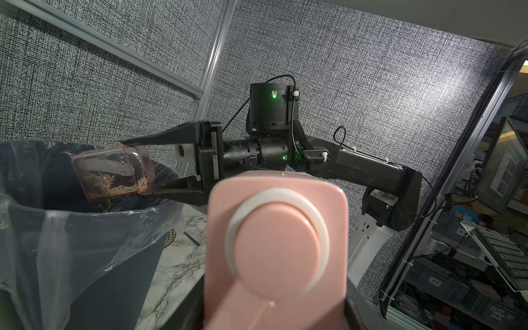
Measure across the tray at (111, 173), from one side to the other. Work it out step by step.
Real span ≈ 4.8 cm
Edge pixels: (109, 148), (118, 196)
Span in the image = √((118 − 109)² + (196 − 148)²) = 49 px
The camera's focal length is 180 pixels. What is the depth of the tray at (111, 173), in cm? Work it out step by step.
Distance = focal length × real span / span in the image = 180 × 4.8 / 49 = 17.6 cm
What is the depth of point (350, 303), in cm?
7.0
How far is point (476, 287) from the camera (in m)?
1.362
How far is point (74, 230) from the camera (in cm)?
18.0
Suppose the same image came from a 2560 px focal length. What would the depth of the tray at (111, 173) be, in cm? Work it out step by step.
Distance = focal length × real span / span in the image = 2560 × 4.8 / 49 = 250.8 cm
